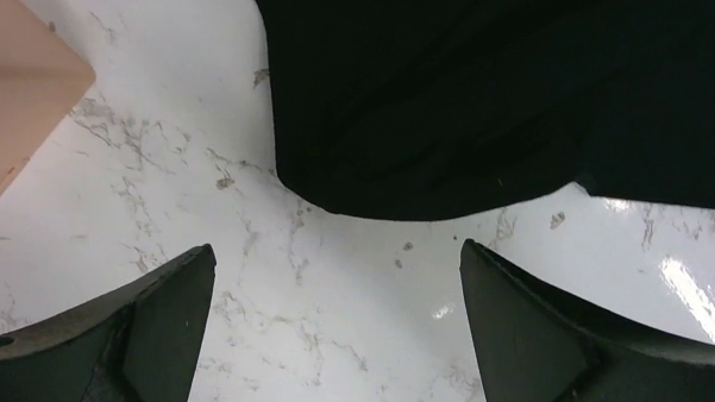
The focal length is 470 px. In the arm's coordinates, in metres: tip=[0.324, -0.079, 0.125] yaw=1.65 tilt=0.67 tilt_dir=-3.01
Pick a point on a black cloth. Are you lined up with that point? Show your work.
Black cloth: at (470, 61)
Going straight down, the gripper lands at: (345, 198)
Offset right in the picture ≈ 0.058 m
Offset up in the picture ≈ 0.066 m
Picture right, in the arm's axes = (cos(yaw), sin(yaw)) = (cos(1.65), sin(1.65)) = (-0.079, 0.997)
Picture up, in the arm's axes = (-sin(yaw), cos(yaw)) = (-0.997, -0.079)
Move = offset right × picture right + offset up × picture up = 0.058 × (-0.079, 0.997) + 0.066 × (-0.997, -0.079) = (-0.070, 0.053) m
New position = tip + move = (0.324, -0.079) + (-0.070, 0.053) = (0.254, -0.026) m
Distance to move = √((-0.070)² + 0.053²) = 0.088 m
Lined up (within 0.02 m)? 0.088 ≥ 0.02, so no
